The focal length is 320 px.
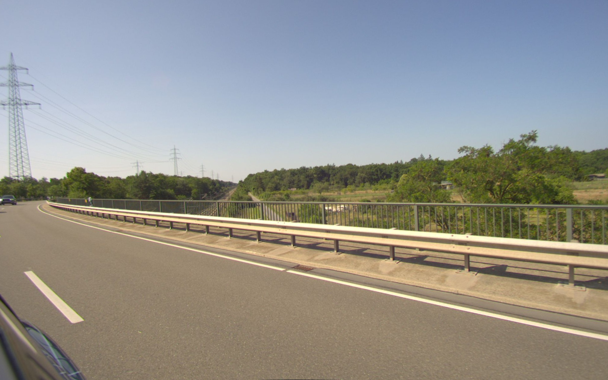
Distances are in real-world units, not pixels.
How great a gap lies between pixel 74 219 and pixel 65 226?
5.13 m

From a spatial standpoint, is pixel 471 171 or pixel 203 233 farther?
pixel 471 171

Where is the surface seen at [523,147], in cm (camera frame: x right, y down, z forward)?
(752, -134, 1058)

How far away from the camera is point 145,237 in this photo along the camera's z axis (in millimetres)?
11337

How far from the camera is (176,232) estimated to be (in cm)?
1155

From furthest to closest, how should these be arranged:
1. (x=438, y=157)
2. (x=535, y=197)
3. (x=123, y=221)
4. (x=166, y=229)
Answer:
(x=123, y=221)
(x=438, y=157)
(x=166, y=229)
(x=535, y=197)

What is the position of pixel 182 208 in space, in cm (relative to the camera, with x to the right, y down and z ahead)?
(-500, 83, 1353)

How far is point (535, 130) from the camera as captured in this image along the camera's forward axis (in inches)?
472

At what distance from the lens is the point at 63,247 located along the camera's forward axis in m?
9.18

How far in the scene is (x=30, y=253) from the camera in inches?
326

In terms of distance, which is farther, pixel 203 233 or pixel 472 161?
pixel 472 161

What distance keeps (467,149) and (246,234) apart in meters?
8.89

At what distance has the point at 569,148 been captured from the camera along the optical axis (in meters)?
10.6

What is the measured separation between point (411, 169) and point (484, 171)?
468cm

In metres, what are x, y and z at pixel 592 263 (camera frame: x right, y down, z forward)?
(3.65, 0.90, 3.93)

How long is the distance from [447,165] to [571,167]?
4356mm

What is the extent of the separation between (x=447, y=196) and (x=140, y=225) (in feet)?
47.0

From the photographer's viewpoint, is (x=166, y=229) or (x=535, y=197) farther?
(x=166, y=229)

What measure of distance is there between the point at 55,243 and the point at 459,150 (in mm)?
14441

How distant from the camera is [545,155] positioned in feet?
35.6

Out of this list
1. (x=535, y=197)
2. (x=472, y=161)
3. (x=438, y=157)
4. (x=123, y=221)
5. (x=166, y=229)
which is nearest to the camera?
(x=535, y=197)

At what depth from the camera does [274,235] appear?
947 centimetres

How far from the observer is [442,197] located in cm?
1475
